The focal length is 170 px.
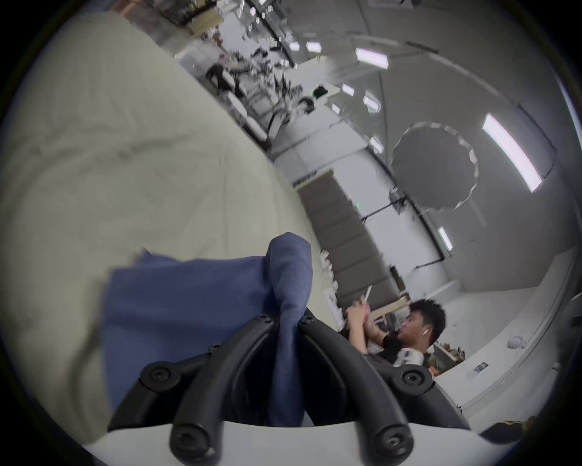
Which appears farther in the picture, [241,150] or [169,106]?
[241,150]

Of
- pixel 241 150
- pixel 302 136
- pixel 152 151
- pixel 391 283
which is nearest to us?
pixel 152 151

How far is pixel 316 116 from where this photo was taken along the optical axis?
3.35 metres

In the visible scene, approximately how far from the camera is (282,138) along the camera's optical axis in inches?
139.40

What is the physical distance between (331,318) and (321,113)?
416.8 centimetres

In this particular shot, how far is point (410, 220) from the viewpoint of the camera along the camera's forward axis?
19.819 feet

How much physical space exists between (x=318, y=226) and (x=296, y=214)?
8.19 inches

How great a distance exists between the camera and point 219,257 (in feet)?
0.95

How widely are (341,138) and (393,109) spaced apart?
5231 mm

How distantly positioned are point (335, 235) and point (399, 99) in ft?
23.03

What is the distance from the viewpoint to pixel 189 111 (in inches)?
15.87

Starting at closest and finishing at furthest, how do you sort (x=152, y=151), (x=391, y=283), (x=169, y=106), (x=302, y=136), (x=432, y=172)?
(x=152, y=151)
(x=169, y=106)
(x=391, y=283)
(x=432, y=172)
(x=302, y=136)

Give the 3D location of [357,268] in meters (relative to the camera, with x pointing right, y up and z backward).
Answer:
(0.407, -0.214, -0.996)

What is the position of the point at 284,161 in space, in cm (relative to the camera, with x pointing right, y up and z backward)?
(-13.1, 145.4, -324.9)

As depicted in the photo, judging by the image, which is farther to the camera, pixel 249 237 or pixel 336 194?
pixel 336 194

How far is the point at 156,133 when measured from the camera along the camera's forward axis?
0.24m

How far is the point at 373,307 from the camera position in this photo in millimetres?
875

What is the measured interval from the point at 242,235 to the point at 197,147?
10.51 inches

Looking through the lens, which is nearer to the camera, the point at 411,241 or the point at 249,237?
the point at 249,237

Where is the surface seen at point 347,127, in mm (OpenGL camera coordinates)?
(1113, 2096, -2863)

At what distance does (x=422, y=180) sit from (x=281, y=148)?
9.774 feet

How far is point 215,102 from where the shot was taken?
696 millimetres

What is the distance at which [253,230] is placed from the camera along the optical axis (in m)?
0.46
